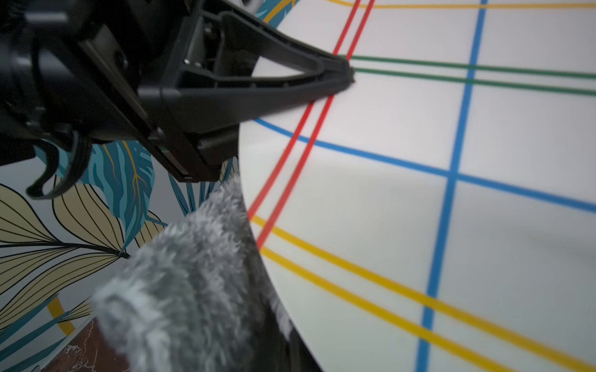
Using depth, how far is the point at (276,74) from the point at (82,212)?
~48.7cm
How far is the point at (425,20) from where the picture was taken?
~11.9cm
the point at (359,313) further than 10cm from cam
No
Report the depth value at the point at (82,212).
~40.2cm
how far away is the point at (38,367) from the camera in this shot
~35.1cm
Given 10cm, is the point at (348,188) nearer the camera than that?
Yes
